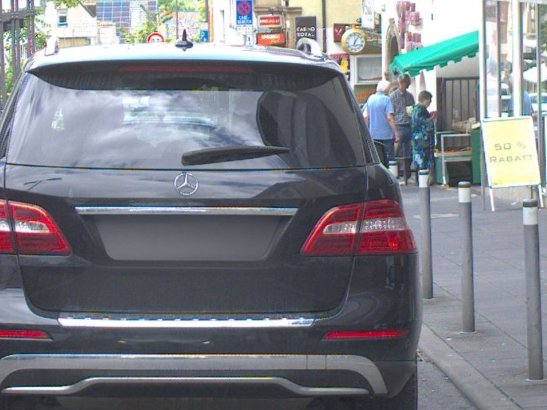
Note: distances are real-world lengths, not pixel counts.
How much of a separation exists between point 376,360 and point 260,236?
631 mm

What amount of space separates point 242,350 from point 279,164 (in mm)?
705

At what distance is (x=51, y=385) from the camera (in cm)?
855

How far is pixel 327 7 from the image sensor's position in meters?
75.0

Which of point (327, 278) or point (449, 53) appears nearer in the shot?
point (327, 278)

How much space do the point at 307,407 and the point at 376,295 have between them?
0.49 meters

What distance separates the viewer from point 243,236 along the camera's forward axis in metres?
8.68

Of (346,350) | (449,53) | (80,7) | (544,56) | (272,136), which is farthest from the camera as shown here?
(80,7)

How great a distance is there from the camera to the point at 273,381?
8.44 meters

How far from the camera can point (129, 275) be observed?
862 centimetres

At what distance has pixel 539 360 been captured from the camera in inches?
522

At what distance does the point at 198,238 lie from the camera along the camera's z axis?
342 inches

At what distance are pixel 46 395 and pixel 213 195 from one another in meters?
0.96

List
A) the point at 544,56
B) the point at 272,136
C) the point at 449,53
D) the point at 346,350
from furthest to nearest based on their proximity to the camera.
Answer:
the point at 449,53
the point at 544,56
the point at 272,136
the point at 346,350

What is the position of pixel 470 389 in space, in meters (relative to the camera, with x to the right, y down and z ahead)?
(1.04, 0.96, 12.30)

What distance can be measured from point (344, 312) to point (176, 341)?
643 mm

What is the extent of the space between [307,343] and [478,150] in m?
31.0

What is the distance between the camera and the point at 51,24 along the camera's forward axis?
3719 cm

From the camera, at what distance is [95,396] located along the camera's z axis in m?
8.59

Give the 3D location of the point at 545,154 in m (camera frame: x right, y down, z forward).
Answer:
(3.34, -0.62, 28.58)

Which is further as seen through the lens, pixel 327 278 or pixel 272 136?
pixel 272 136

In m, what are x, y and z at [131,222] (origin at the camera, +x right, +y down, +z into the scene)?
(-0.53, 0.07, 8.62)
